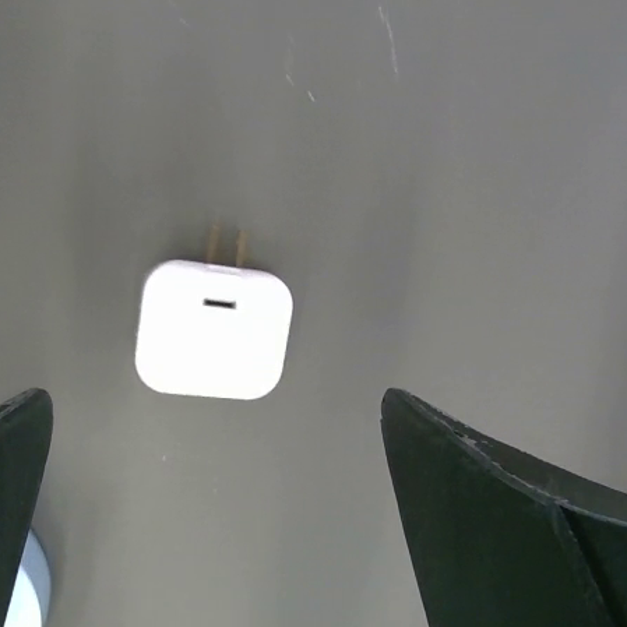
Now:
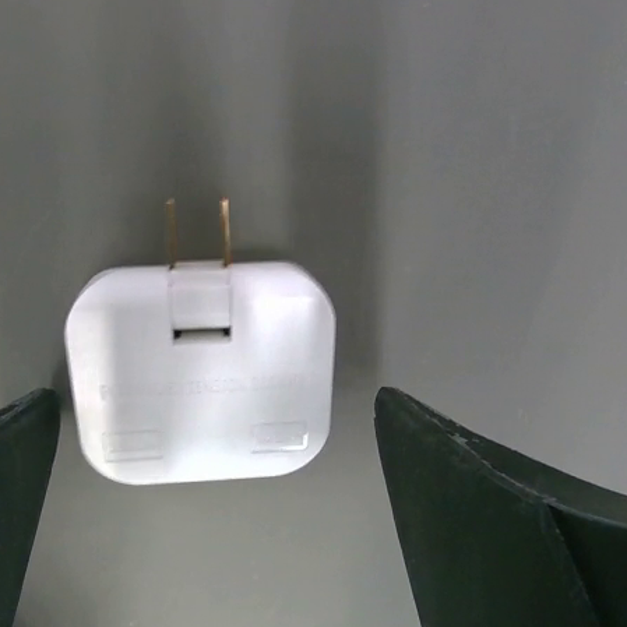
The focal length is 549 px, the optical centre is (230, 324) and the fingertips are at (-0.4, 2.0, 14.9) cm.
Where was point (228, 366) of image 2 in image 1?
[231, 327]
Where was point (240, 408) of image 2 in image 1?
[234, 354]
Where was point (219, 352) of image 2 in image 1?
[228, 317]
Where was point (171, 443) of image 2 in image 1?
[190, 370]
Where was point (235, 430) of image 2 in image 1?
[228, 368]
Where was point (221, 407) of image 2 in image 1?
[223, 351]
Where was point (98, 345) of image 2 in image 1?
[160, 303]
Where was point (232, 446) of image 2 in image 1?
[226, 377]
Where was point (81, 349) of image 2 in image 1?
[150, 304]
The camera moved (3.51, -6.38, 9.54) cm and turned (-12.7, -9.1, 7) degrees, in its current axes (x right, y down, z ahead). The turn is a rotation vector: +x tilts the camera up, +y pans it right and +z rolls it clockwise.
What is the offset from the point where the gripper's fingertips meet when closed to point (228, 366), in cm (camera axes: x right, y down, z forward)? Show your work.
Same point in image 1: (231, 327)
Lens distortion: small
Without the rotation = (231, 327) rotated by (12.7, 9.1, -7) degrees = (313, 197)
Shift in y = 197 - 366 = -169 px
Pixels from centre = 197 - 324 = -127 px
Depth = (focal length * move down - pixels from centre * move ahead) / shift = (549 * (-6.38) - (-127) * 9.54) / (-169) = (-3502.62 - (-1211.58)) / (-169) = -2291.04 / (-169) = 13.6 cm
Right of the camera = (x - centre x) * depth / focal length = (228 - 230) * 13.6 / 549 = 0.0 cm
Down from the camera = (y - centre y) * depth / focal length = (366 - 324) * 13.6 / 549 = 1.0 cm
From the fingertips = (right, down, depth) - fingertips = (0.0, 1.0, 13.6) - (-0.4, 2.0, 14.9) = (0.4, -1.0, -1.3) cm
Between the fingers? maybe
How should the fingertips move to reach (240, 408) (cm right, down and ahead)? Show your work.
Same point in image 1: (234, 354)
Lens distortion: small
Without the rotation = (234, 354) rotated by (12.7, 9.1, -7) degrees = (319, 225)
Shift in y = 225 - 408 = -183 px
Pixels from centre = 225 - 324 = -99 px
Depth = (focal length * move down - pixels from centre * move ahead) / shift = (549 * (-6.38) - (-99) * 9.54) / (-183) = (-3502.62 - (-944.46)) / (-183) = -2558.16 / (-183) = 14.0 cm
Right of the camera = (x - centre x) * depth / focal length = (240 - 230) * 14.0 / 549 = 0.3 cm
Down from the camera = (y - centre y) * depth / focal length = (408 - 324) * 14.0 / 549 = 2.1 cm
From the fingertips = (right, down, depth) - fingertips = (0.3, 2.1, 14.0) - (-0.4, 2.0, 14.9) = (0.7, 0.1, -0.9) cm
Between the fingers? yes
